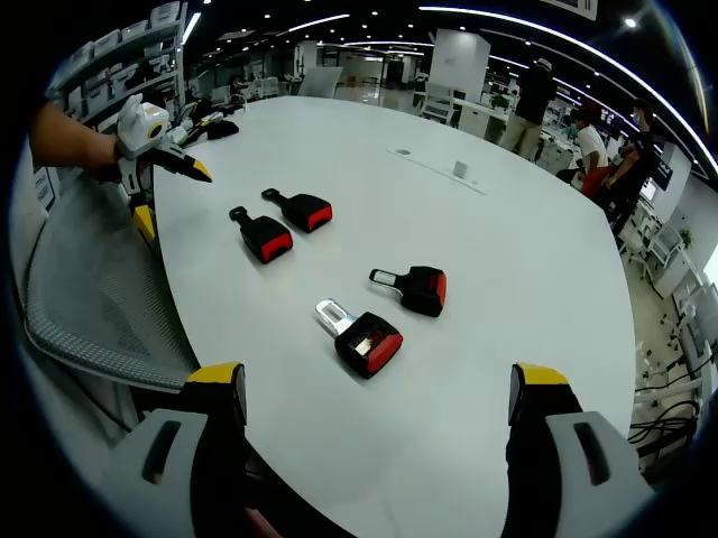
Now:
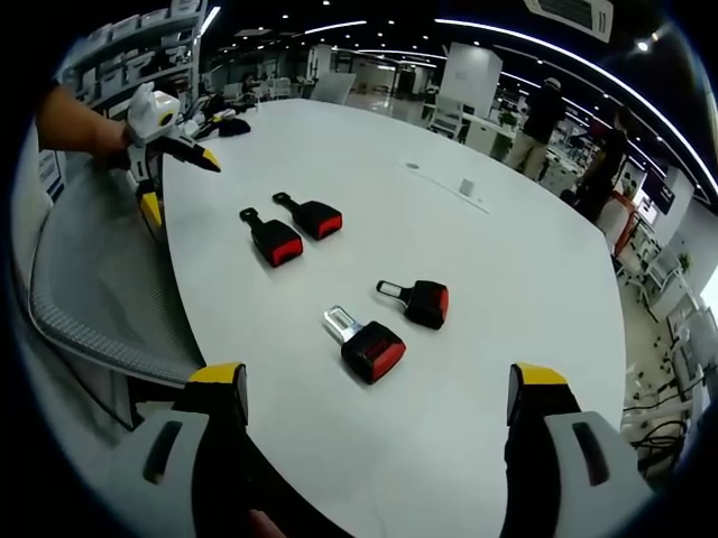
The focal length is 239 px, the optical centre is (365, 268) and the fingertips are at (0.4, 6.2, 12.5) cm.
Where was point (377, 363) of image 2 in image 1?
[373, 356]
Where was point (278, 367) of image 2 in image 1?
[274, 364]
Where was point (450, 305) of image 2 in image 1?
[448, 290]
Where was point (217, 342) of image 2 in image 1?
[210, 344]
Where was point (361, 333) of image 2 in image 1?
[355, 325]
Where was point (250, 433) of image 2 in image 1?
[248, 437]
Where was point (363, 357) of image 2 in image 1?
[359, 350]
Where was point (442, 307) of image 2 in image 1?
[439, 293]
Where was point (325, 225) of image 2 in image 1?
[315, 217]
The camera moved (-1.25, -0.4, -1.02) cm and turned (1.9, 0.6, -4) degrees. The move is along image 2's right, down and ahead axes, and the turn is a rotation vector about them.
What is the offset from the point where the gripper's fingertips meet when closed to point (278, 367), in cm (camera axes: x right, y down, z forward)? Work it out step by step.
In image 1: (274, 364)
Lens distortion: too large to triangulate
Depth by eye ≈ 21.2 cm
Right of the camera ≈ -8.6 cm
Down from the camera ≈ 9.8 cm
Offset = (right, down, depth) - fingertips = (-8.6, 9.8, 21.2) - (0.4, 6.2, 12.5) = (-9.0, 3.6, 8.7) cm
Would the fingertips close on that exact spot? no
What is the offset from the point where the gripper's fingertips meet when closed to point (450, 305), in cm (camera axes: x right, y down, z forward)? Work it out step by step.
In image 1: (448, 290)
Lens distortion: small
With the camera's turn undone = (448, 290) rotated by (-1.9, -0.6, 4) degrees = (444, 304)
Disparity in x = 444 - 450 = -6 px, too small to triangulate
Depth by eye ≈ 30.6 cm
Right of the camera ≈ 11.5 cm
Down from the camera ≈ 5.0 cm
Offset = (right, down, depth) - fingertips = (11.5, 5.0, 30.6) - (0.4, 6.2, 12.5) = (11.1, -1.2, 18.1) cm
Would the fingertips close on that exact spot? no
